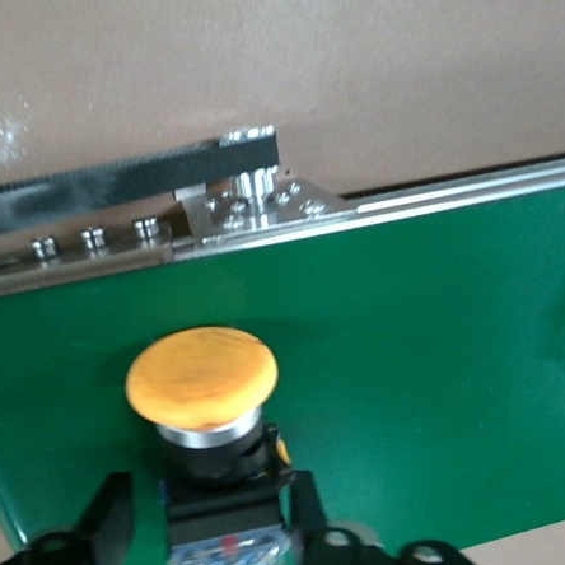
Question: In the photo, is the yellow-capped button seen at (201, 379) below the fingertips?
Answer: no

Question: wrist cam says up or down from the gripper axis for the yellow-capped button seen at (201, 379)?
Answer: up

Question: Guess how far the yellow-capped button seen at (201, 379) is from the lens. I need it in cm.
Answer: 13.3 centimeters

